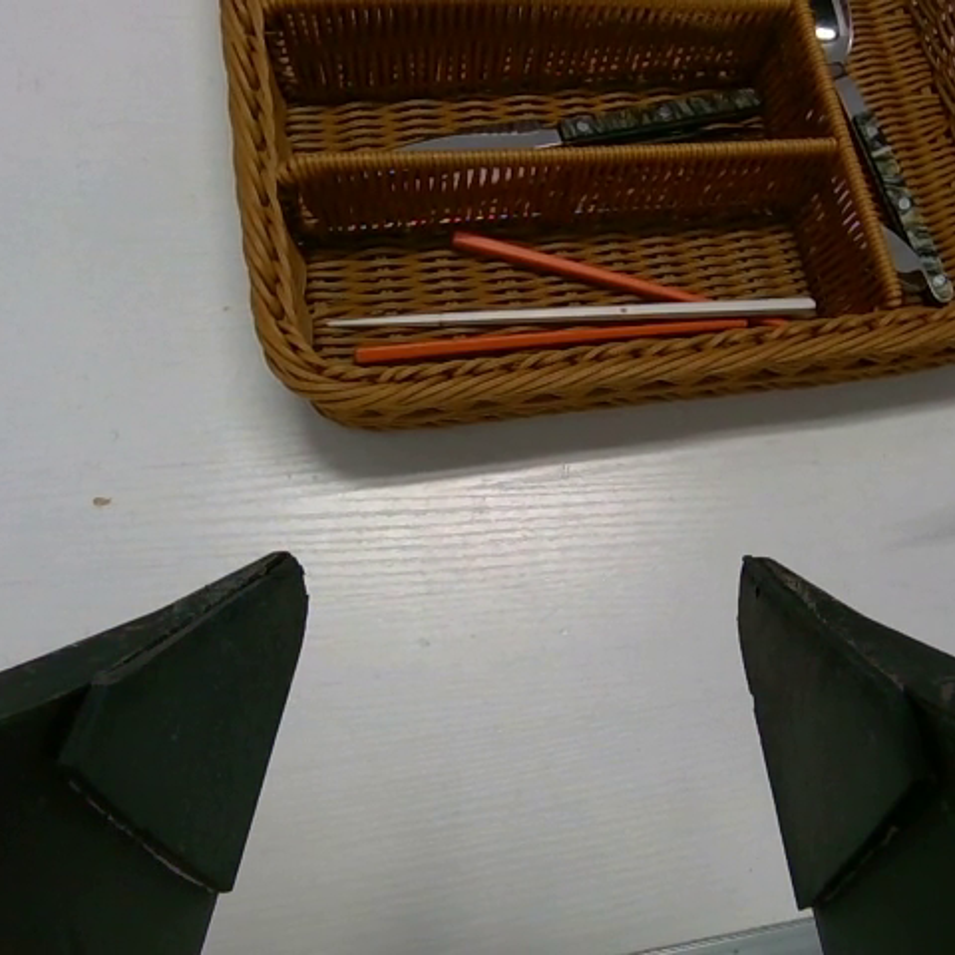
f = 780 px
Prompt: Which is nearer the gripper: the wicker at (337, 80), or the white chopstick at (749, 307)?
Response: the white chopstick

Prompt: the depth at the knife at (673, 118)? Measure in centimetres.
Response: approximately 40.4 centimetres

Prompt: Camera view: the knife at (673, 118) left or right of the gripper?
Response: right

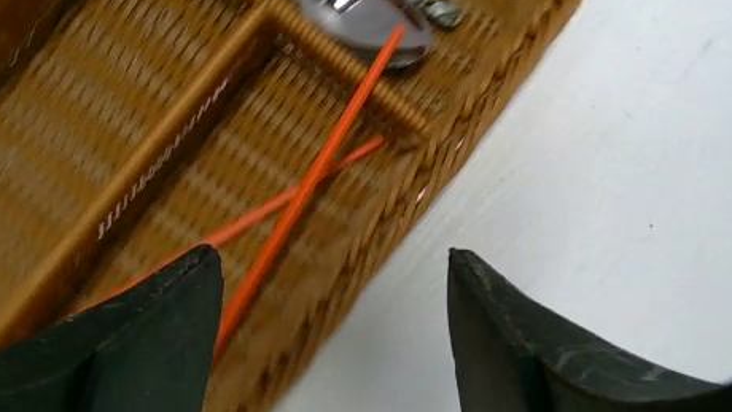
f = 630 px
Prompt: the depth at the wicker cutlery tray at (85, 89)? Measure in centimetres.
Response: approximately 29.8 centimetres

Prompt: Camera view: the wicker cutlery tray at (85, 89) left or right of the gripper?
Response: left

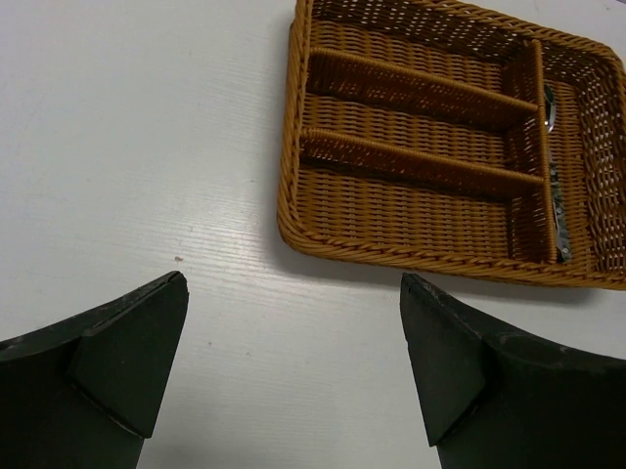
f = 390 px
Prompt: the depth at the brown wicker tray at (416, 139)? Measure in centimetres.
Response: approximately 42.2 centimetres

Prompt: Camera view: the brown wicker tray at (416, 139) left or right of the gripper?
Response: right

